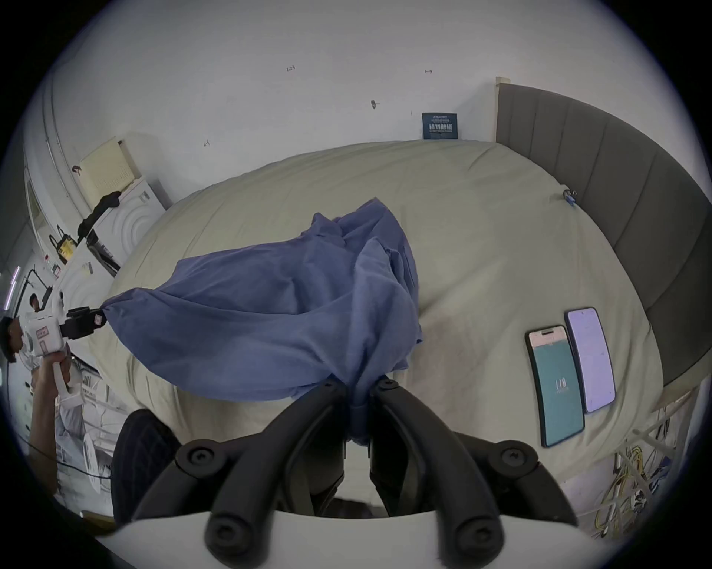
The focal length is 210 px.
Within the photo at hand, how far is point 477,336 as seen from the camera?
24.1 cm

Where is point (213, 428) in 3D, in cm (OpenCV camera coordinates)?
(-21.6, 21.8, 21.9)

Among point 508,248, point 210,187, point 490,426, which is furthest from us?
point 210,187

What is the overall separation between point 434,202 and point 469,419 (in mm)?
405

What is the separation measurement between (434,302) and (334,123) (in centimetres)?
99.0

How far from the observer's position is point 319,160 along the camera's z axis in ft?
2.40

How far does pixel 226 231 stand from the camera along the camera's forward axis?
52.5 centimetres

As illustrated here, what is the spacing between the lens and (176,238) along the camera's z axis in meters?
0.62

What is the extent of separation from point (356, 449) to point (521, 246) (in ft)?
1.33

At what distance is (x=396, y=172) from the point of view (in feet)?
1.75

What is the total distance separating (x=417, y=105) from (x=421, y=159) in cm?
45.5

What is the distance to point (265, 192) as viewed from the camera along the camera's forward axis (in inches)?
25.00

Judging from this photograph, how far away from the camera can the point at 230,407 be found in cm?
23.9

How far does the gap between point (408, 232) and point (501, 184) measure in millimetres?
316

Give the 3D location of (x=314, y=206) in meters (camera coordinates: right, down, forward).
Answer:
(-0.104, -0.194, 0.492)

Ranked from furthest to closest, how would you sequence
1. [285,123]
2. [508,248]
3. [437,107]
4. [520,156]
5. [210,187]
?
[210,187] > [285,123] > [437,107] > [520,156] > [508,248]

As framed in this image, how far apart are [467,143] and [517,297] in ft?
2.49

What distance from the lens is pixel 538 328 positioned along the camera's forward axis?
0.22 meters

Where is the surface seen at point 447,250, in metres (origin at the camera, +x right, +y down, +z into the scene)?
(0.153, -0.058, 0.330)

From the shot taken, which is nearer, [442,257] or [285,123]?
[442,257]

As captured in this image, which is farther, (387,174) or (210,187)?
(210,187)

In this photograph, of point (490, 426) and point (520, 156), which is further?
point (520, 156)

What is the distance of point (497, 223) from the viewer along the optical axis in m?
0.34
